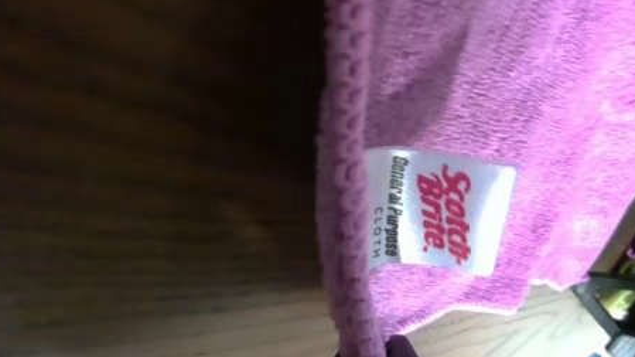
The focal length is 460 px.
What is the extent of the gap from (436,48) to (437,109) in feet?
0.043

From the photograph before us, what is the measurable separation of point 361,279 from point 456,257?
0.083 feet

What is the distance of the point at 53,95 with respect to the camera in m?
0.050

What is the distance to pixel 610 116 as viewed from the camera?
147 mm

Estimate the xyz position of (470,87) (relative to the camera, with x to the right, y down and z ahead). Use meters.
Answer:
(0.031, -0.019, 0.091)

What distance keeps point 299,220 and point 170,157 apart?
1.17 inches

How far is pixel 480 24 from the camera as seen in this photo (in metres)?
0.083

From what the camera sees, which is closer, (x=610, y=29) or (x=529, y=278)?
(x=610, y=29)

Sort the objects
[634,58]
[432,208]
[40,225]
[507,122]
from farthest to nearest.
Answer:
[634,58] → [507,122] → [432,208] → [40,225]

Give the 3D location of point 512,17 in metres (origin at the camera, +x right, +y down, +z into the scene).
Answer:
(0.039, -0.032, 0.088)

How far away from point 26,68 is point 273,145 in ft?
0.106

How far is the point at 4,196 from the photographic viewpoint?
52 mm

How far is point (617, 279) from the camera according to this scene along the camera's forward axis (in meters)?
0.284

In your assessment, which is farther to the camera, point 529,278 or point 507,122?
point 529,278

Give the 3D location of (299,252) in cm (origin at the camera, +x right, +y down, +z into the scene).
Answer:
(-0.3, 1.5, 9.1)

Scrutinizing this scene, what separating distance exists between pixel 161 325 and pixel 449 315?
124mm

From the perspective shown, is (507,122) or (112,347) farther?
(507,122)

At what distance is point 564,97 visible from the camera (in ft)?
0.386

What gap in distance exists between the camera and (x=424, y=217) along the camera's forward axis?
0.268 feet

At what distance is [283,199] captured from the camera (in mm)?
79

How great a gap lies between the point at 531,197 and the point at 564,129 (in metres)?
0.024

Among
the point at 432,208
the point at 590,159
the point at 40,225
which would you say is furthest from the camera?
the point at 590,159

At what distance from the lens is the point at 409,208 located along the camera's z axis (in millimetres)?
81
